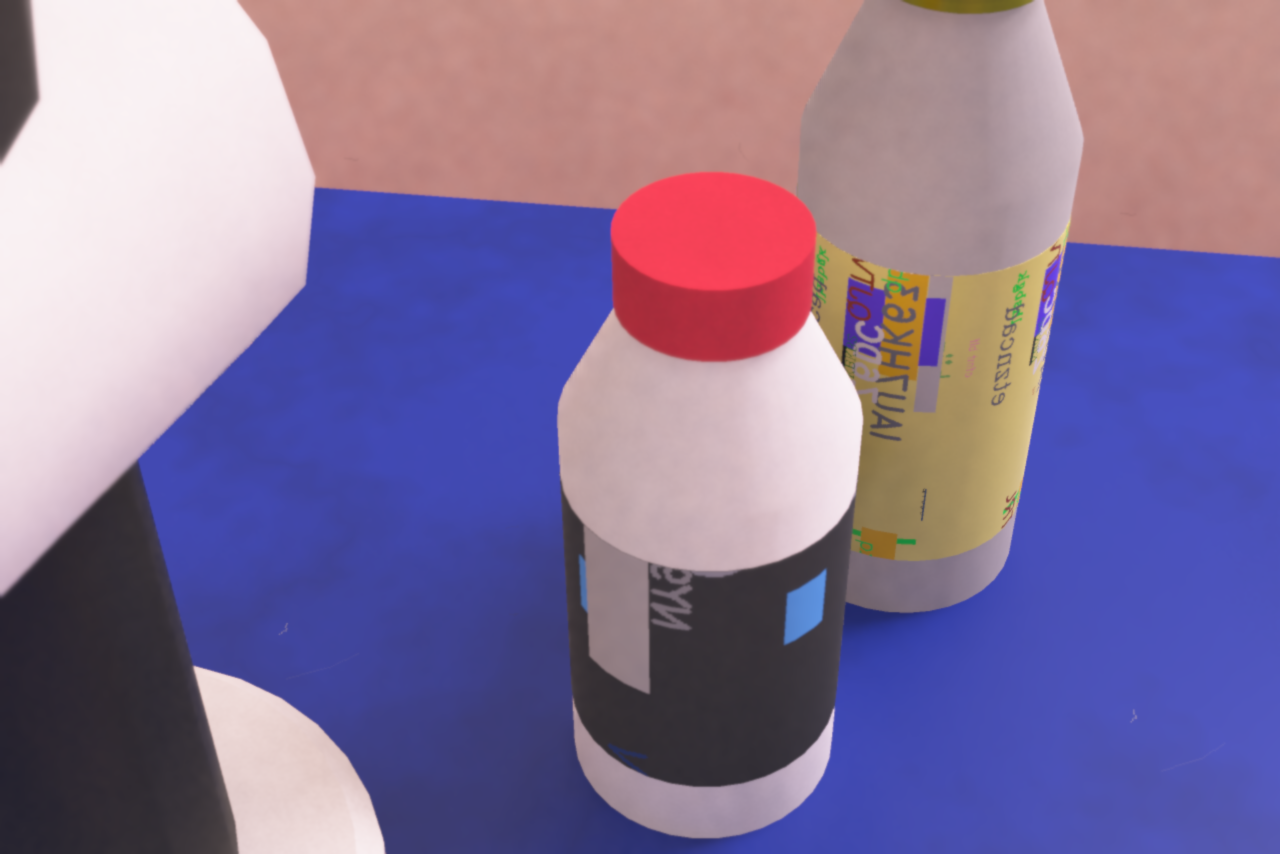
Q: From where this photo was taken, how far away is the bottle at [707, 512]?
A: I'd say 26.2 cm.
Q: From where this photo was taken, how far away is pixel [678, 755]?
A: I'd say 30.0 cm.
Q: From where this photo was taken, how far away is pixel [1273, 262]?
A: I'd say 44.4 cm.
